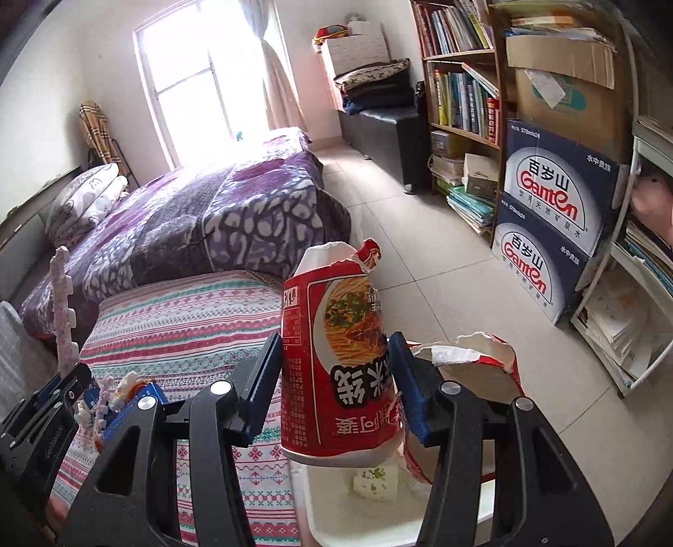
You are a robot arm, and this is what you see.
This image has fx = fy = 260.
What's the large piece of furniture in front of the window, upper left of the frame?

a bed with a purple patterned cover

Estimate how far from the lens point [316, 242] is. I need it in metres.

0.577

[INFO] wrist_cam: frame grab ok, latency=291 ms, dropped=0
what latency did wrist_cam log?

291 ms

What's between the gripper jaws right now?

a red instant noodle cup

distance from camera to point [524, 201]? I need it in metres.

0.579

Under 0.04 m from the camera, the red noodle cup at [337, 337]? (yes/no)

no

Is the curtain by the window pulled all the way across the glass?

No, most of the window is uncovered.

